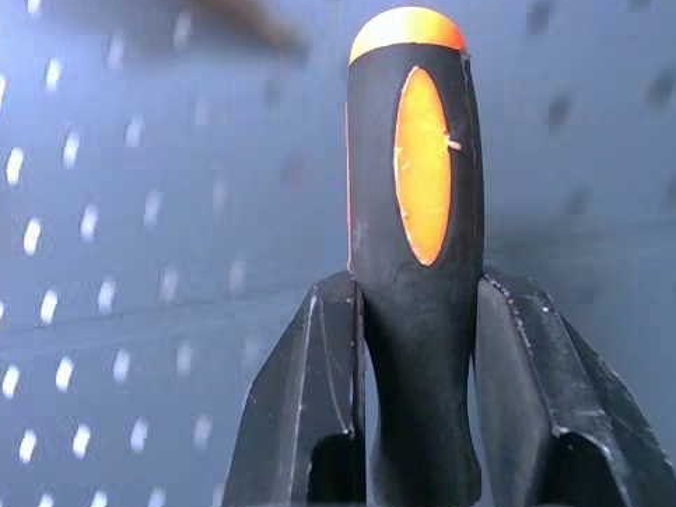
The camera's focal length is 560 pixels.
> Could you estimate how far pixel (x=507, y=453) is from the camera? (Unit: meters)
About 0.074 meters.
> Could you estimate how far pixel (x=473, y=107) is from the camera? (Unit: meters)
About 0.092 meters.
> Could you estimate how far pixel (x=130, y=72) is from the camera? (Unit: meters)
About 0.155 meters.
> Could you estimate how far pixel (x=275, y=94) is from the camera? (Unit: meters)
About 0.147 meters.
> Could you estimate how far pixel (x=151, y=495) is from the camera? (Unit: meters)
About 0.157 meters.
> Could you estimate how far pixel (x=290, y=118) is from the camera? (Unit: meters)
About 0.146 meters.
